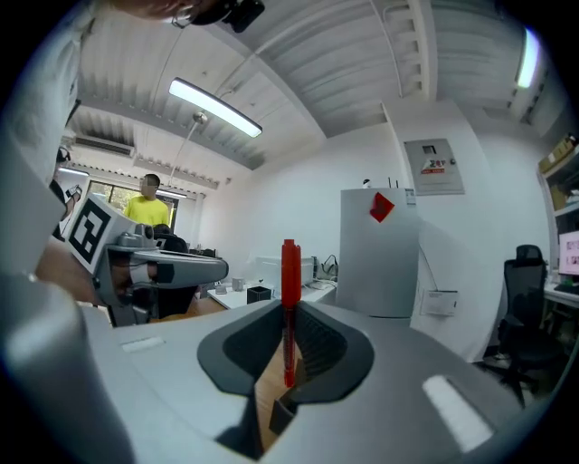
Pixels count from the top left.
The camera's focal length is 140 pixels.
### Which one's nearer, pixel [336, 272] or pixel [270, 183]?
Pixel [336, 272]

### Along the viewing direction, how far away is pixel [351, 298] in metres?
About 0.79 meters

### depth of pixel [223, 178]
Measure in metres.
About 3.44 meters

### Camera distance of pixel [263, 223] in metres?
About 2.31 meters

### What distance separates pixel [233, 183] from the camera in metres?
About 3.18 meters

